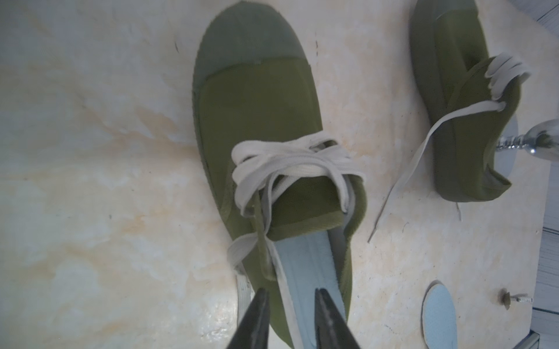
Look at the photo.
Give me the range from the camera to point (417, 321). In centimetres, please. 30.3 centimetres
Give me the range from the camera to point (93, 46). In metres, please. 0.128 metres
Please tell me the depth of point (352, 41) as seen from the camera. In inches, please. 8.3 inches
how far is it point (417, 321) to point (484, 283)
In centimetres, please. 21.1 centimetres
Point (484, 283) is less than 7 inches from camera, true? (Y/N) N
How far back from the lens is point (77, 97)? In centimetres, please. 12.6 centimetres
